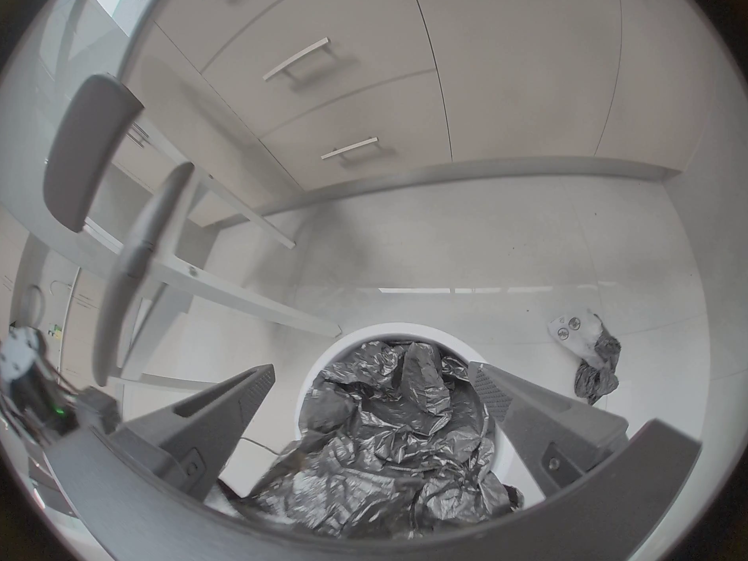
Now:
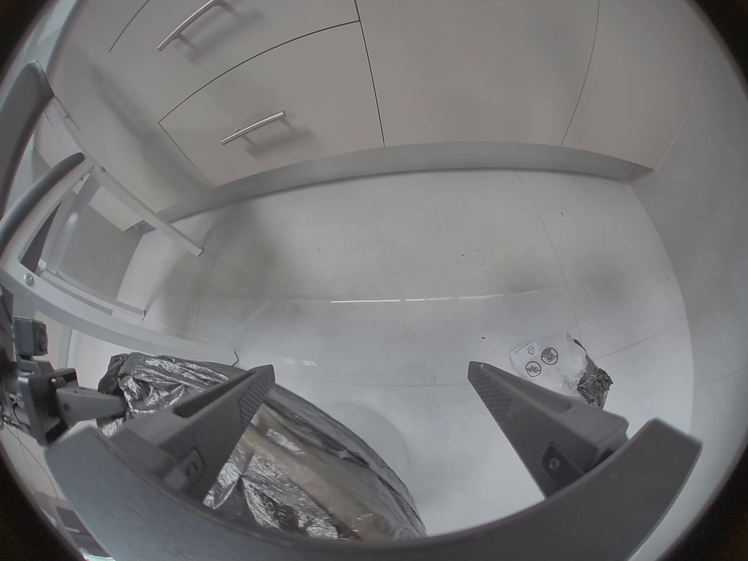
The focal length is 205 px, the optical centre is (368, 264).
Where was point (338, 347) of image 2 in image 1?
[421, 314]
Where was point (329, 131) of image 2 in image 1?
[410, 150]
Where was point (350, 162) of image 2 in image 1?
[422, 171]
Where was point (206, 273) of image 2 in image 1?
[300, 261]
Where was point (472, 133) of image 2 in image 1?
[521, 151]
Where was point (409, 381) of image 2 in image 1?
[473, 339]
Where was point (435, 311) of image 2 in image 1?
[493, 289]
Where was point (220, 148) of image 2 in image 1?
[316, 160]
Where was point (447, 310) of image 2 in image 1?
[501, 289]
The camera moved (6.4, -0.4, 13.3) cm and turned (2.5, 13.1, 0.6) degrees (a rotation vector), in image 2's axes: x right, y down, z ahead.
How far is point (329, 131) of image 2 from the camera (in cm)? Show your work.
Same point in image 1: (410, 150)
Lens distortion: too large to triangulate
Depth by eye ≈ 33.7 cm
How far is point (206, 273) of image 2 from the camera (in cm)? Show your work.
Same point in image 1: (300, 261)
Lens distortion: too large to triangulate
Depth by eye ≈ 46.2 cm
